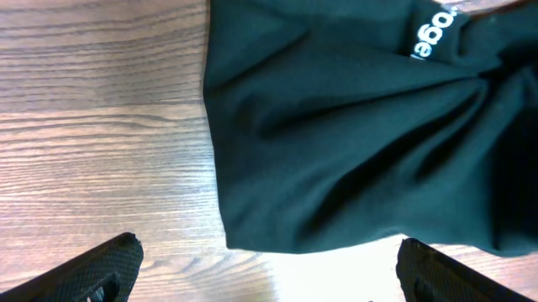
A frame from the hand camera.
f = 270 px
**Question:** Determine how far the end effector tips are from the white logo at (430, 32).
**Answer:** Distance is 16.2 cm.

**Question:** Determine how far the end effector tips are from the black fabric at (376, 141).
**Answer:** Distance is 13.7 cm.

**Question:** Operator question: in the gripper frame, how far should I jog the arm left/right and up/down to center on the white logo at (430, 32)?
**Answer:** Move 9.9 cm to the right and 6.5 cm up.

